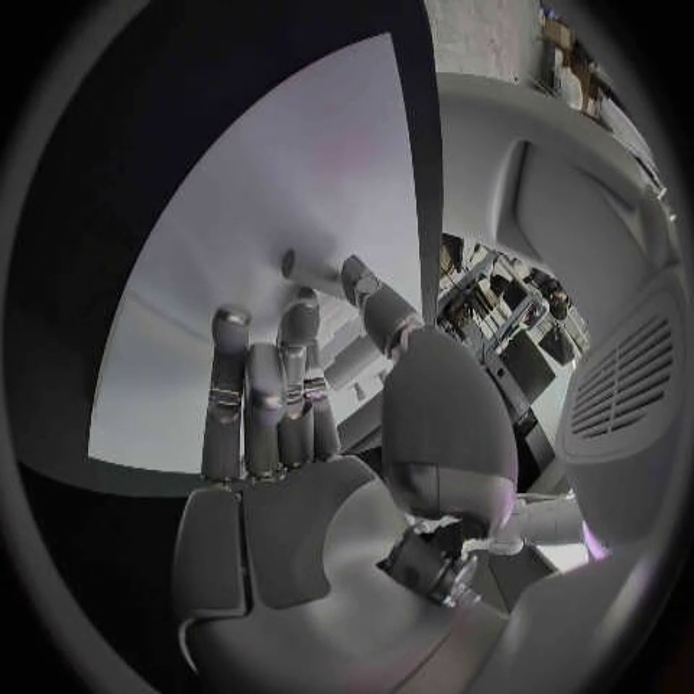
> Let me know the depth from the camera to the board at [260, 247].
Its depth is about 9.4 centimeters.
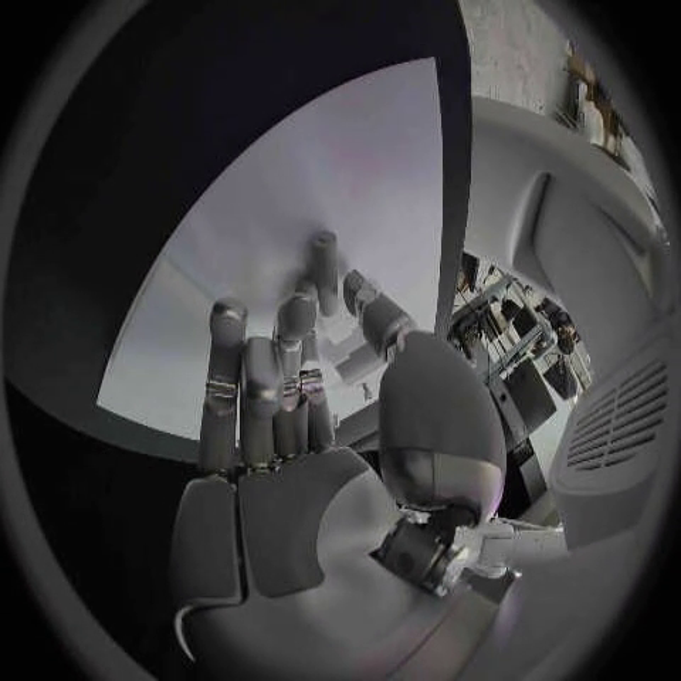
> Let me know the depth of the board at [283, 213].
Its depth is about 9.0 centimeters.
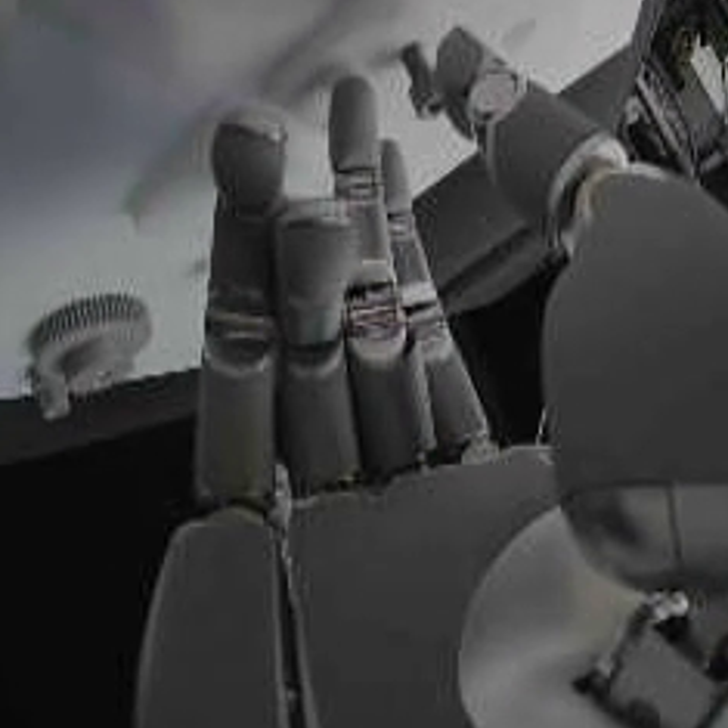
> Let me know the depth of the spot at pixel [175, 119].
Its depth is about 11.2 centimeters.
